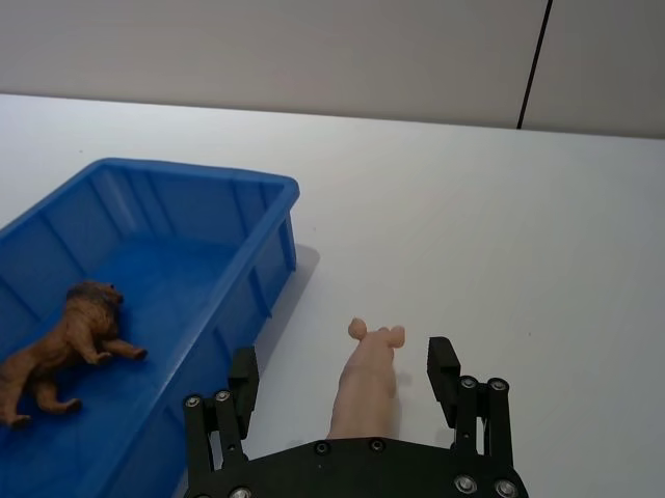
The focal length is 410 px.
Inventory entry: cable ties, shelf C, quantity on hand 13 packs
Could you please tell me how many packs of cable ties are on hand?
13 packs
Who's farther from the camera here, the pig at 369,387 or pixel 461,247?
pixel 461,247
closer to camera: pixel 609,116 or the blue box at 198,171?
blue box at 198,171
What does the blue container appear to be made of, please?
Rigid plastic
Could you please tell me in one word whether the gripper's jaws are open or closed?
Open
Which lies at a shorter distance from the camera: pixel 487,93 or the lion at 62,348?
lion at 62,348
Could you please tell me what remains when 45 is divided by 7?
The remainder is 3.
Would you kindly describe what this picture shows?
A black gripper is positioned over a pink toy pig on a white surface, beside a blue bin with a brown toy lion inside.
